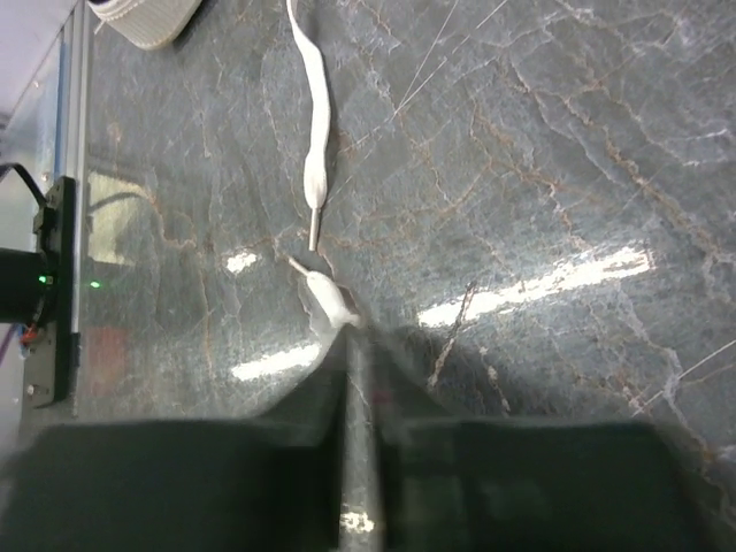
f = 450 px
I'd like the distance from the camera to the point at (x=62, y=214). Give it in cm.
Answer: Close to 38.8 cm.
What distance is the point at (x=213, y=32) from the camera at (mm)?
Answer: It's about 274 mm away.
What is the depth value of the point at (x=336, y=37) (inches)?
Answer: Close to 7.8 in.
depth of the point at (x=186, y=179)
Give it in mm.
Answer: It's 271 mm away.
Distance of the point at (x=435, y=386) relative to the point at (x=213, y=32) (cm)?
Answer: Best guess: 25.4 cm.
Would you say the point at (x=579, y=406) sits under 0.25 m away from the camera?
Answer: Yes
